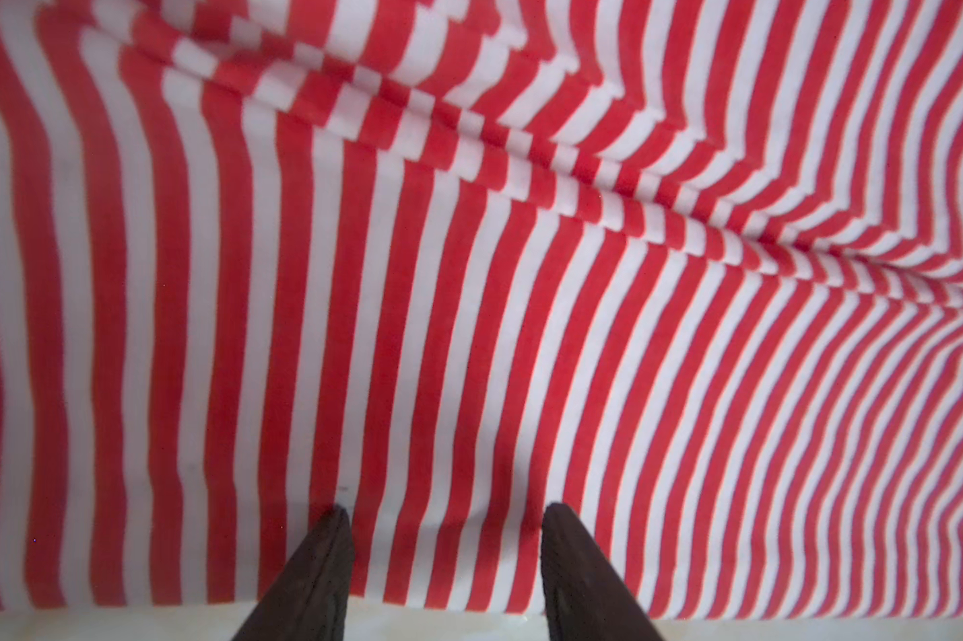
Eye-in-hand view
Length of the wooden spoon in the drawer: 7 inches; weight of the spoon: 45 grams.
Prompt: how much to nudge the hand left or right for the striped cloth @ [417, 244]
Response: Estimate: 0.4 centimetres to the left.

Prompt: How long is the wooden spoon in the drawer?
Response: The wooden spoon is 7 inches long.

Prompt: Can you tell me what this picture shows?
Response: A close-up of red and white striped fabric lying partly bunched into folds, with two dark gripper fingertips at the bottom edge.

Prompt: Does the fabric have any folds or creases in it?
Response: Yes, it is gathered into folds across the upper part of the picture.

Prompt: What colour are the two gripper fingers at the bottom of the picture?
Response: Dark grey or black

